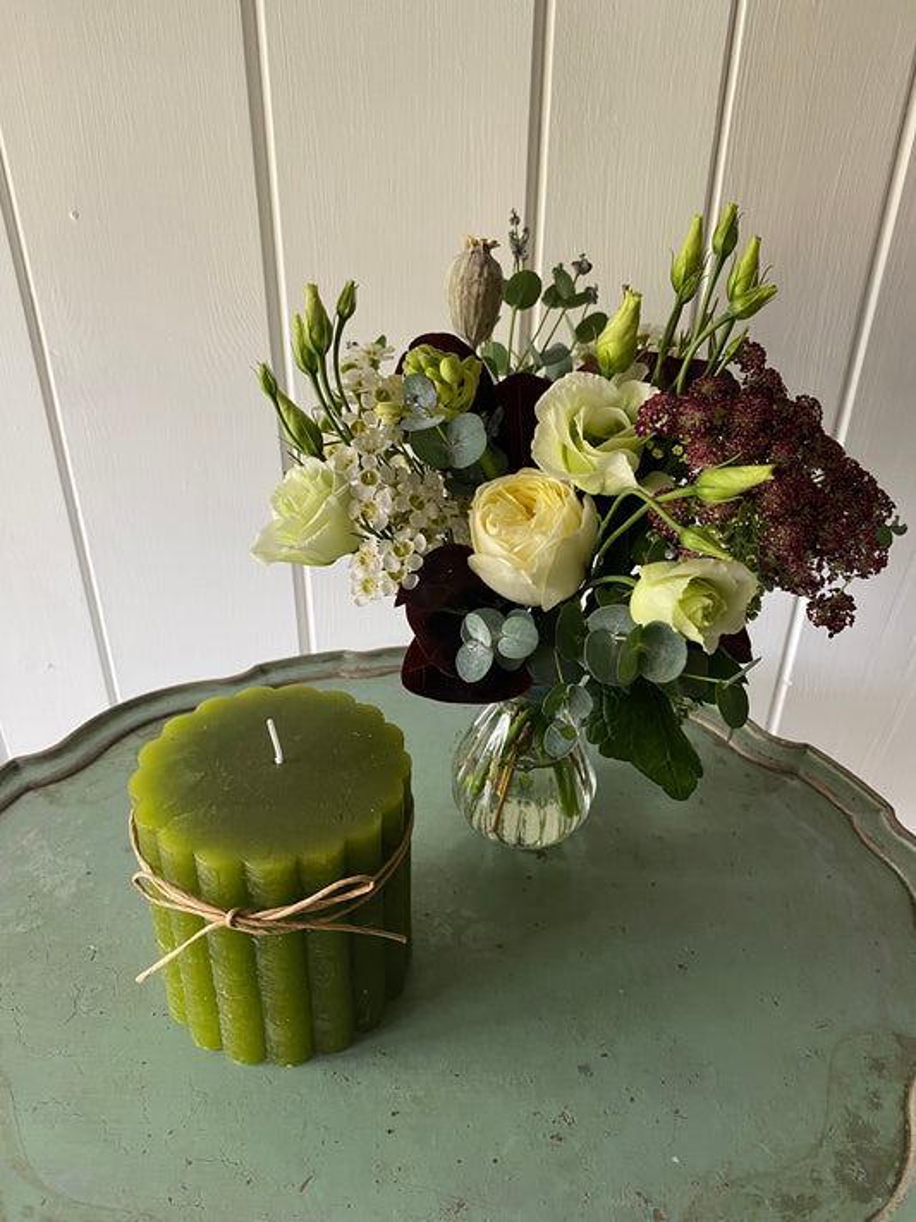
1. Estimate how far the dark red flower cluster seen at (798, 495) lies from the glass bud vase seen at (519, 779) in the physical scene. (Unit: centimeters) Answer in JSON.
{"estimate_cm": 22.3}
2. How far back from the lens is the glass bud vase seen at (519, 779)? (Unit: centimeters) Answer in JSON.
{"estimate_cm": 62.6}
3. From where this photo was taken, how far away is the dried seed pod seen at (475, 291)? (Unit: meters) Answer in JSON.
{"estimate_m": 0.549}
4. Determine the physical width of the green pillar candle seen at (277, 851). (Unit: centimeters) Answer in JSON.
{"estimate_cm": 10.3}
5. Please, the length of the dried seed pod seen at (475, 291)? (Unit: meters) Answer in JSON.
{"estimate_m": 0.047}
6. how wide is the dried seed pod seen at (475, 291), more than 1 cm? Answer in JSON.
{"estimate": true}
